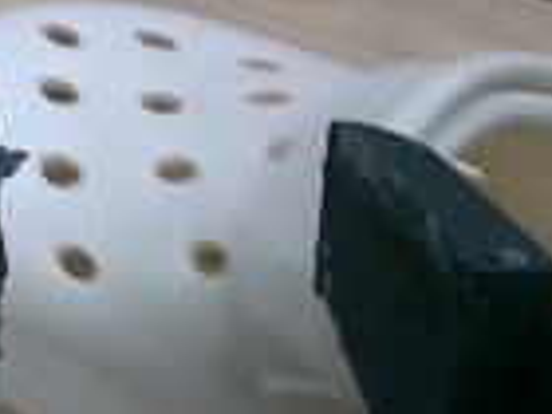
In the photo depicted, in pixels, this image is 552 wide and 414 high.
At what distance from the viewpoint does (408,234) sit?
84 millimetres

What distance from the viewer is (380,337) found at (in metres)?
0.09

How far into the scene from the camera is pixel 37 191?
0.542ft

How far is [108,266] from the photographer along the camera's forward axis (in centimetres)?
15.9

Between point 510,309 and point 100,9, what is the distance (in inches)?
5.69

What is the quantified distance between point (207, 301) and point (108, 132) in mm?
44

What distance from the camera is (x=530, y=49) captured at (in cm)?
27.2

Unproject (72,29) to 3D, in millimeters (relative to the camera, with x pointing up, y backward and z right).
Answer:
(41, -191, -46)

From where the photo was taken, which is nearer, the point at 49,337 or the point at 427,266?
the point at 427,266

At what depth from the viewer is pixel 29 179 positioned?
166 mm

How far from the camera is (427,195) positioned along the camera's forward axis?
0.09 m

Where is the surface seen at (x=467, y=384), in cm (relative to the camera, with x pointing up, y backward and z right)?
(-1.5, -7.9, 1.6)

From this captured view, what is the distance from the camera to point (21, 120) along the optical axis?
0.17 meters

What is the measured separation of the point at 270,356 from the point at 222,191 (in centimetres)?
4.3

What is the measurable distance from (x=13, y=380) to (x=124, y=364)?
0.131ft

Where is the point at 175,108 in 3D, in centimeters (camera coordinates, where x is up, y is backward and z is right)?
(2.1, -18.0, -2.1)

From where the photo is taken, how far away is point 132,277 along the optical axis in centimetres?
15.8

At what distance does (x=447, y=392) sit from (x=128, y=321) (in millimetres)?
89

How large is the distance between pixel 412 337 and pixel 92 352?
0.09 m
